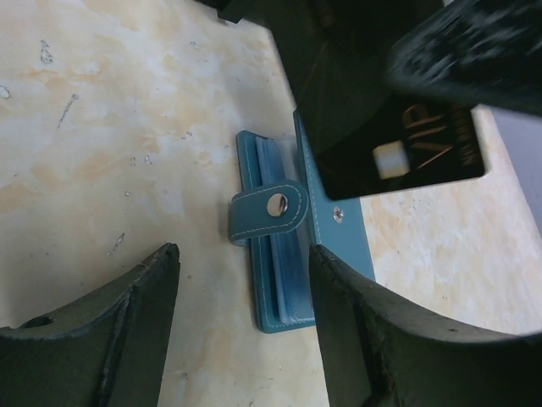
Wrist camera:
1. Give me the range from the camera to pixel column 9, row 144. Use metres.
Approximately 0.12 m.
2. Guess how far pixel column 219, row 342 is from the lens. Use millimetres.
Approximately 156 mm.
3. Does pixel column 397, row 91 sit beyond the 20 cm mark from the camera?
No.
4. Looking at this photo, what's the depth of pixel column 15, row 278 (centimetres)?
Approximately 11 cm.
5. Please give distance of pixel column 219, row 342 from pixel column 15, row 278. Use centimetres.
Approximately 8 cm.
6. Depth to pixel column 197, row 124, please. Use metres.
Approximately 0.18 m.
